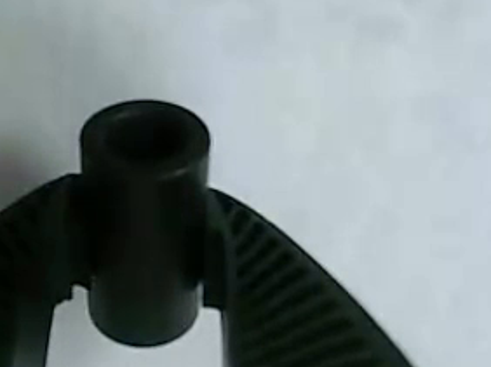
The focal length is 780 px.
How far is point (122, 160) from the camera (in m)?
0.114
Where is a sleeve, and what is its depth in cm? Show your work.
Position in the image: (145, 254)
Opposite edges: (145, 101), (145, 346)
Apparent size = 346 - 101 = 245 px
Real size: about 4.1 cm
Distance from the camera = focal length * real size / apparent size = 780 * 4.1 / 245 = 13.1 cm
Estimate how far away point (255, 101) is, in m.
0.148
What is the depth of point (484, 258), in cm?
15.1
